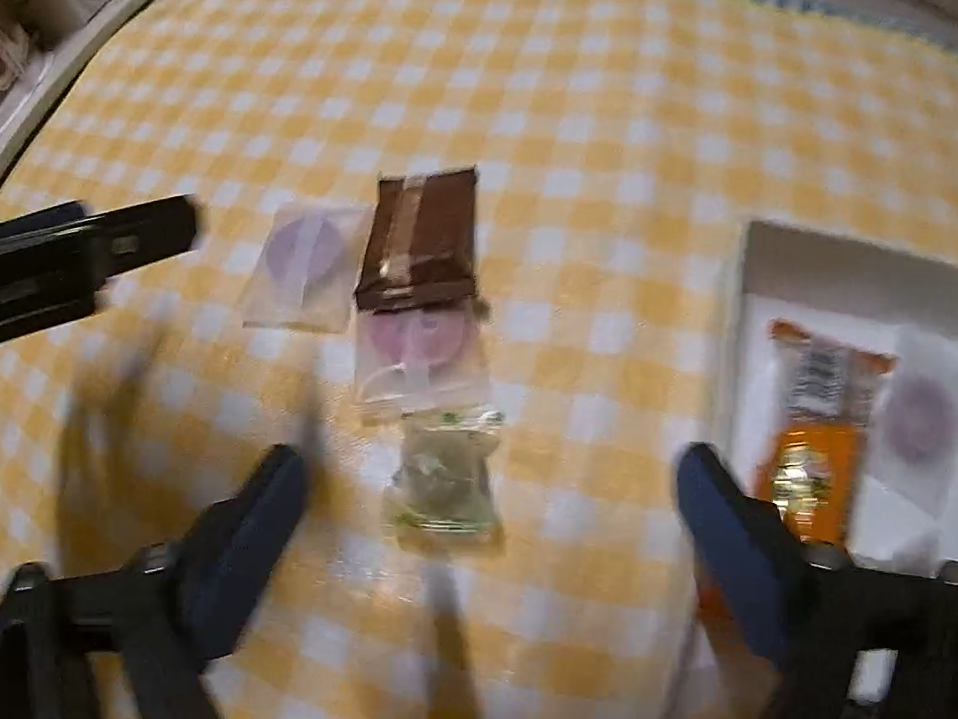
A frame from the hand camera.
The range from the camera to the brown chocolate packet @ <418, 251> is 22 cm.
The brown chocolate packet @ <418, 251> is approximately 5 cm in width.
